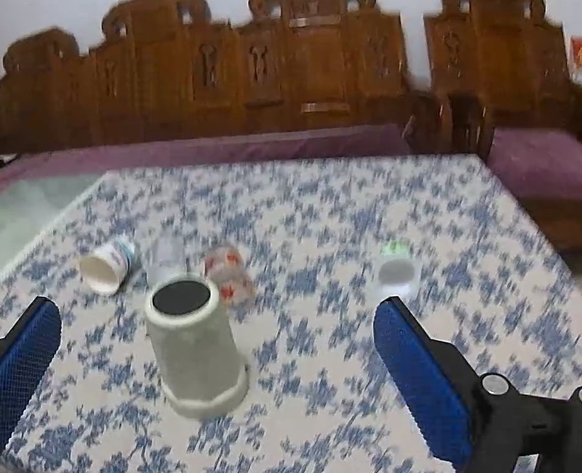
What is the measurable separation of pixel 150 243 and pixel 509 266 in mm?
607

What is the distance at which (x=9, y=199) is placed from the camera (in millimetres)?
900

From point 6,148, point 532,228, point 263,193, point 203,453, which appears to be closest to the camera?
point 203,453

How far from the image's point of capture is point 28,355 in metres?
0.081

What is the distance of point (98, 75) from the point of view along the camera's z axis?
1.548m

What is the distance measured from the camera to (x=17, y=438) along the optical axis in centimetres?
30.8

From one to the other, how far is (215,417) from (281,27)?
146.9cm

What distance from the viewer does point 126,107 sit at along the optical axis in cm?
158.8

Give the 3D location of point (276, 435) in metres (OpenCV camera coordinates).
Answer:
(-0.006, 0.196, 0.346)

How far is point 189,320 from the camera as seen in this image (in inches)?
12.08

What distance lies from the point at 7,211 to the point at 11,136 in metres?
1.276

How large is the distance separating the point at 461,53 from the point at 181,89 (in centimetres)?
121.4

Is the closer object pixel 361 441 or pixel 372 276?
pixel 361 441

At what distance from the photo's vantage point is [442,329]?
17.68 inches

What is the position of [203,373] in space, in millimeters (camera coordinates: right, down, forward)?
(-76, 128, 336)

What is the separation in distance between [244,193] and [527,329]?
606mm

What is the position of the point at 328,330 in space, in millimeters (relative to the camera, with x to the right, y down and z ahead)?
(48, 116, 468)

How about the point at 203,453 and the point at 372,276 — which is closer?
the point at 203,453

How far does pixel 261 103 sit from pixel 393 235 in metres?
1.074

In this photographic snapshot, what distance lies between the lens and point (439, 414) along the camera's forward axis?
0.081m

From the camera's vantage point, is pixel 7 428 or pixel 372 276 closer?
pixel 7 428

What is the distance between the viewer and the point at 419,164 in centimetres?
88.1

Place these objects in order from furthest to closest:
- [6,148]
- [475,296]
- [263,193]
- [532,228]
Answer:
1. [6,148]
2. [263,193]
3. [532,228]
4. [475,296]
